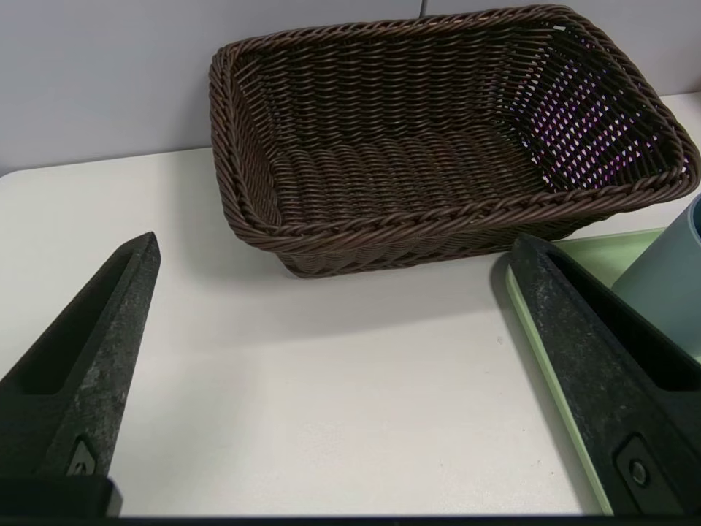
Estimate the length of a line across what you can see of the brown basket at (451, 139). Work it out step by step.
Physical span ≈ 29.8 cm
Edge pixels: (215, 165), (669, 108)
Span in pixels = √((669 - 215)² + (165 - 108)²) = 458 px
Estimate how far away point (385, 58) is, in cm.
37.8
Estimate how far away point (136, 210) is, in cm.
41.0
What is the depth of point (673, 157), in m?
0.290
